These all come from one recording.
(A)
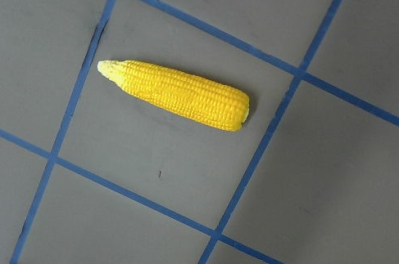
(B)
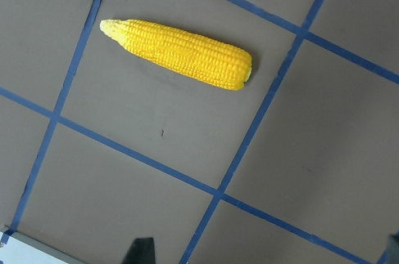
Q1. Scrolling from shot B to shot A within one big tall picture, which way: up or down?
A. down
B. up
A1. B. up

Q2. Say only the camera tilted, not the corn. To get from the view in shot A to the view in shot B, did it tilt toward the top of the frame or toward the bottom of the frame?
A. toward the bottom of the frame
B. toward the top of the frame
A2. A. toward the bottom of the frame

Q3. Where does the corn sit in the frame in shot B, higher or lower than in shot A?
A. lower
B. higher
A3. B. higher

